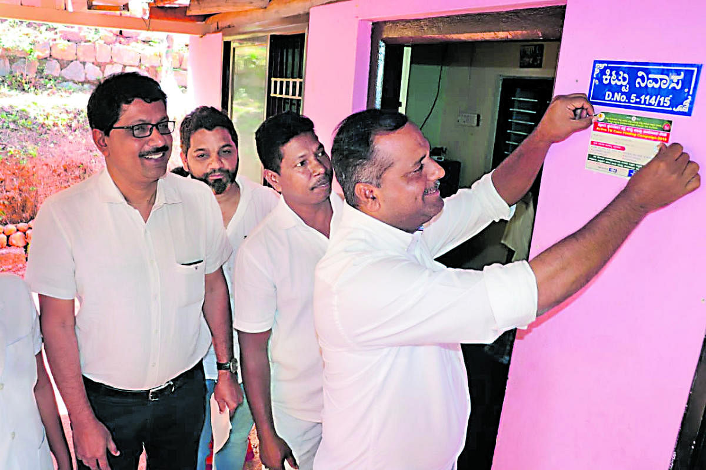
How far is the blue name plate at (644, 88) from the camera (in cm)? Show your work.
Endpoints: (590, 77), (696, 91)
Physical size ≈ 28.6 cm
Size in the image = √((696 - 590)² + (91 - 77)²) = 107 px
Focal length ≈ 590 px
Depth = focal length · physical size / size in the image = 590 · 28.6 / 107 = 157.7 cm
